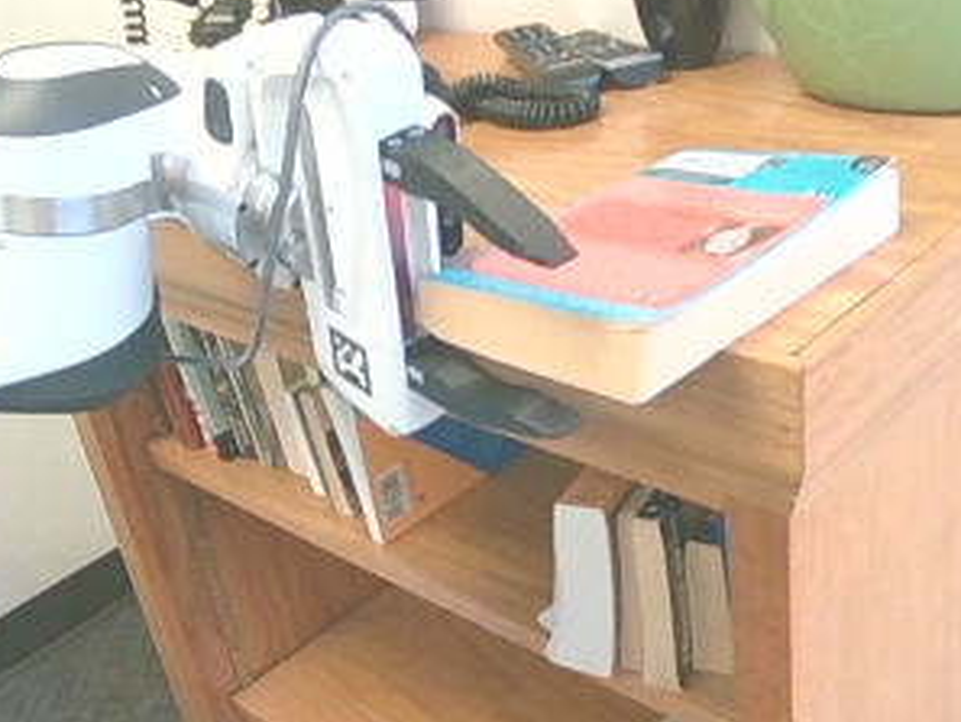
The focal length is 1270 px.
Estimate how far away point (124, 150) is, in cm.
60.3
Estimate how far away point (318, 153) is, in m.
0.559
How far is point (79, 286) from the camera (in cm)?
61.9
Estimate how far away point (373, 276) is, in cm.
57.9
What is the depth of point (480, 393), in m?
0.573
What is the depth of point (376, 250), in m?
0.568
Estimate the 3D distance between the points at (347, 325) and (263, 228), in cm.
6.1
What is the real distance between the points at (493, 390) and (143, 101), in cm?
22.1
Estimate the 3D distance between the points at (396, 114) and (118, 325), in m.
0.196
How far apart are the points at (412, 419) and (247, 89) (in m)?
0.175
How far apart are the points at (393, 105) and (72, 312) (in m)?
0.201
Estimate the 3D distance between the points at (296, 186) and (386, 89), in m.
0.083
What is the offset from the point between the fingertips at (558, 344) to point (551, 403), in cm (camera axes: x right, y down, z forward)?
0.0, 2.2, 3.7
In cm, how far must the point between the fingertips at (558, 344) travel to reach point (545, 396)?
4.4
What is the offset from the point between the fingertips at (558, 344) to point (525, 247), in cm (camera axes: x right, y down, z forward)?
-1.5, -3.4, -3.2
